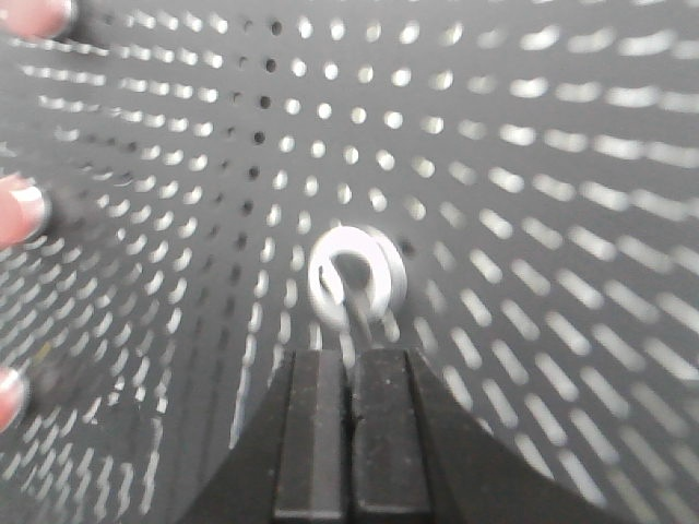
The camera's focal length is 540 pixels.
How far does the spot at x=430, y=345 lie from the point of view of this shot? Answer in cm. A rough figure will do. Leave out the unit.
23
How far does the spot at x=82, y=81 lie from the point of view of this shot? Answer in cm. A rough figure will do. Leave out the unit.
31
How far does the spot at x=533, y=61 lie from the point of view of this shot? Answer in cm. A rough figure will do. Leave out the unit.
19
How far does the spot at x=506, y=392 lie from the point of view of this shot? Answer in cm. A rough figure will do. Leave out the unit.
22
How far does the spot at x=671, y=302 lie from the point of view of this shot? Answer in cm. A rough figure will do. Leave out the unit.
19
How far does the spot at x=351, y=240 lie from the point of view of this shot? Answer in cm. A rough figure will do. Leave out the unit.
22
